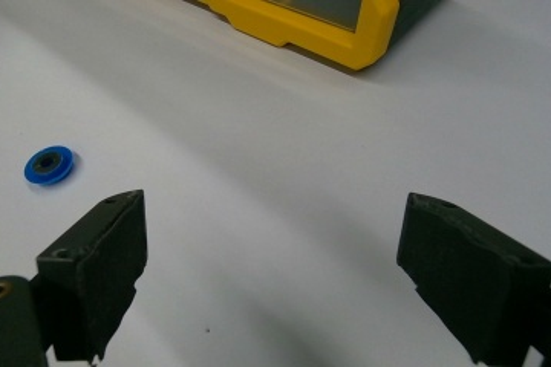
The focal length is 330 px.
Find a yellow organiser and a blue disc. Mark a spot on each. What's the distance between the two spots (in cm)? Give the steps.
Yellow organiser: at (346, 29), depth ≈ 22.2 cm
Blue disc: at (49, 164), depth ≈ 20.3 cm
Difference in the image plane ≈ 21.0 cm
Depth difference = 22.2 - 20.3 = 1.9 cm
Total distance = sqrt(difference in the image plane^2 + depth difference^2) = sqrt(21.0^2 + 1.9^2) = 21.1 cm
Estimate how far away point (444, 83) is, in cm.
22.4
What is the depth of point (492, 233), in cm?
7.3
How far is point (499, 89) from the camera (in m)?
0.217
